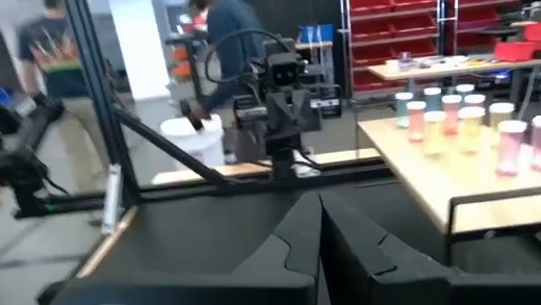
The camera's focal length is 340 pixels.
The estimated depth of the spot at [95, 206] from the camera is 31.3 in.
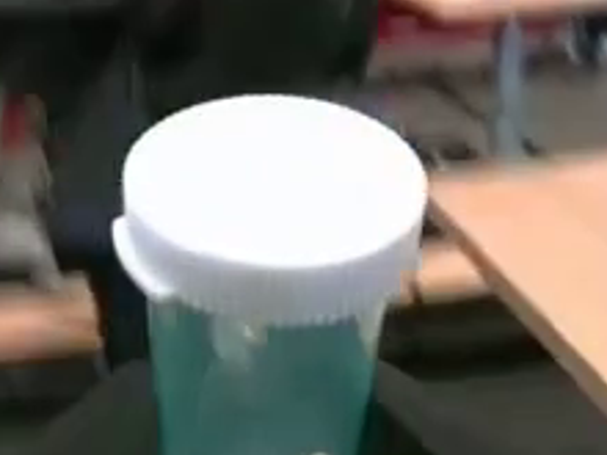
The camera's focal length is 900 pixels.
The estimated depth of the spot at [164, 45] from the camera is 9.0 in.
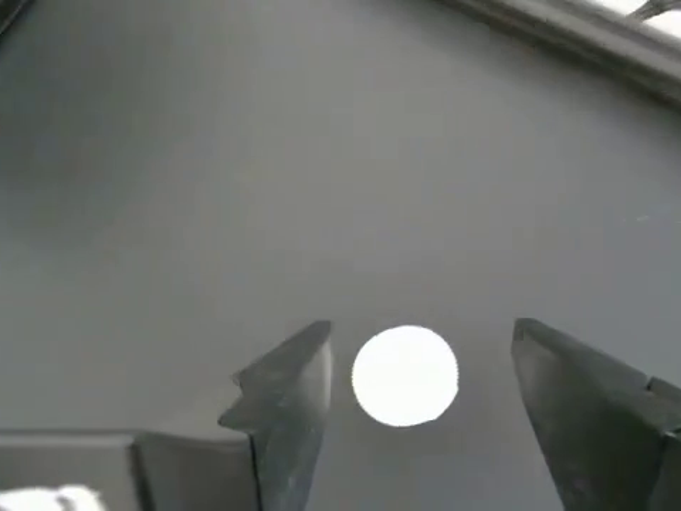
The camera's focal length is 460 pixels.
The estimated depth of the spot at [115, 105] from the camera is 8.7 in.
